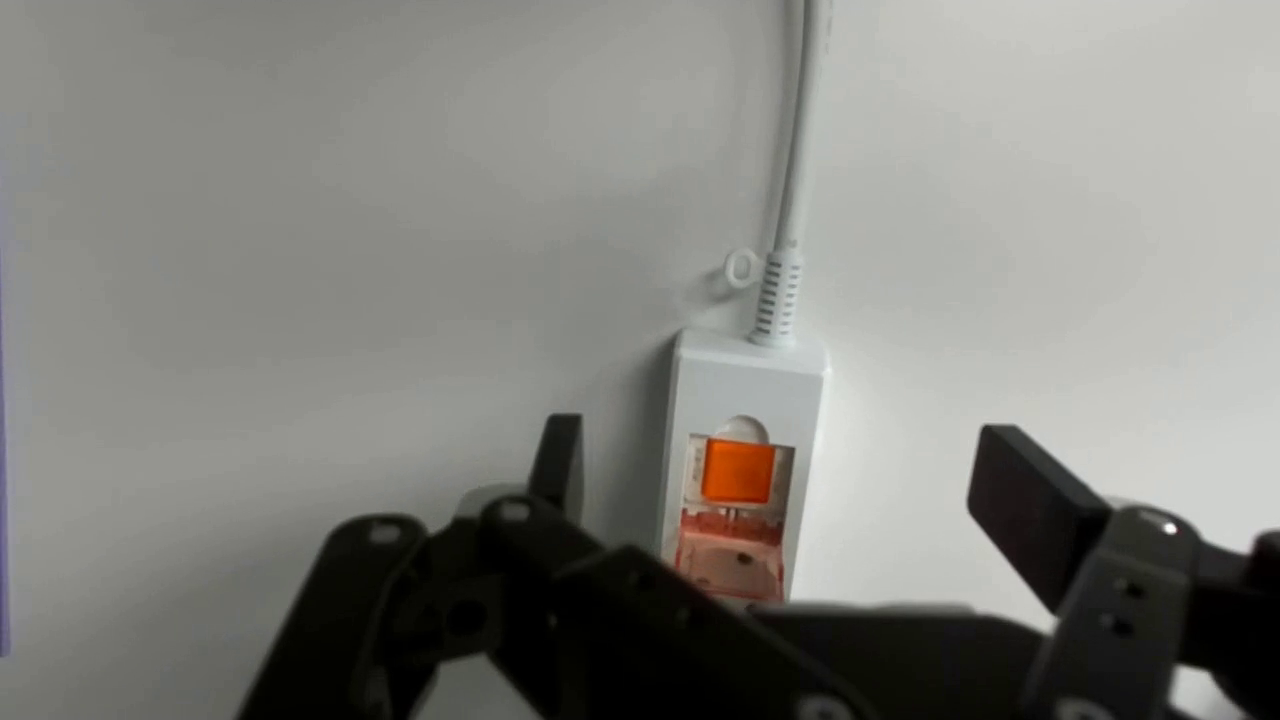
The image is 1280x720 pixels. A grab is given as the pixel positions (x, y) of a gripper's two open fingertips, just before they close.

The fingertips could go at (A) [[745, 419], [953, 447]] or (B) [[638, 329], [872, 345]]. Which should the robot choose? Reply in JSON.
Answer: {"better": "B", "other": "finger_hits_object"}

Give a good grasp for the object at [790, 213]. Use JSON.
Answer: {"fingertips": [[651, 322], [859, 350]]}

